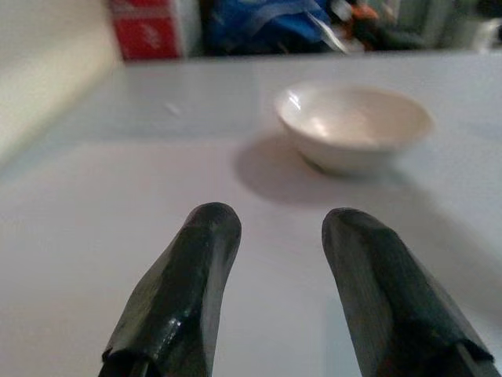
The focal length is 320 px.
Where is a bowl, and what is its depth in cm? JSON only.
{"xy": [349, 129], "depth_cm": 39.1}
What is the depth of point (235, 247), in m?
0.10
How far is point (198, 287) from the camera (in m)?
0.06
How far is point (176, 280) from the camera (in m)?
0.06
